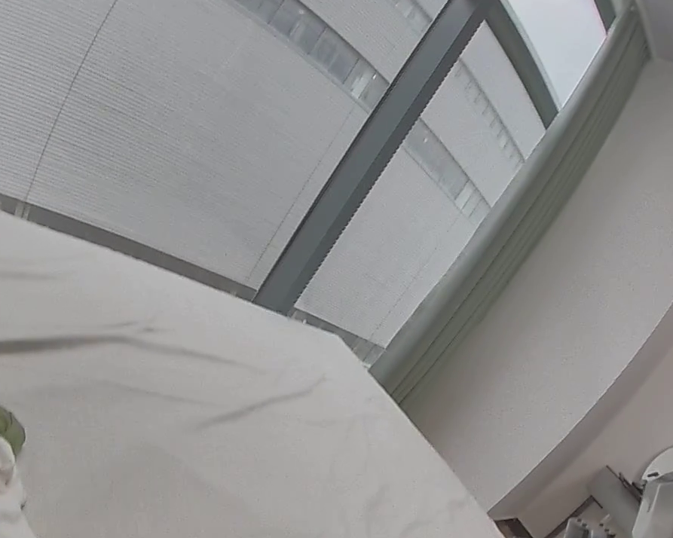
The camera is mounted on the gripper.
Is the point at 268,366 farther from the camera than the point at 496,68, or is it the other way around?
The point at 496,68, it's more distant.
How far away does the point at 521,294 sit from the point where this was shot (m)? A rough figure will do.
About 2.2m.
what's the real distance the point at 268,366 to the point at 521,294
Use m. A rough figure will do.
They're about 1.7m apart.
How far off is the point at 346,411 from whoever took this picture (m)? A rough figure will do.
Depth: 1.1m.
